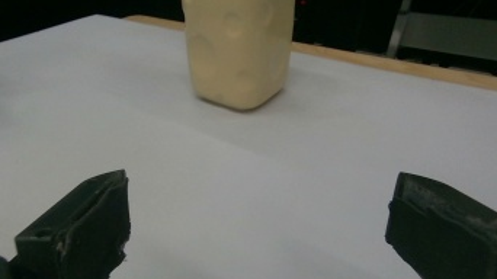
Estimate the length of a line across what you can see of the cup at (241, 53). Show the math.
Physical size ~ 9.8 cm
Edge pixels: (188, 53), (289, 53)
Apparent size = 289 - 188 = 101 px
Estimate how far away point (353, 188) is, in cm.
22.2
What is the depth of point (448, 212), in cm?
7.1
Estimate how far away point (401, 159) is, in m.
0.24
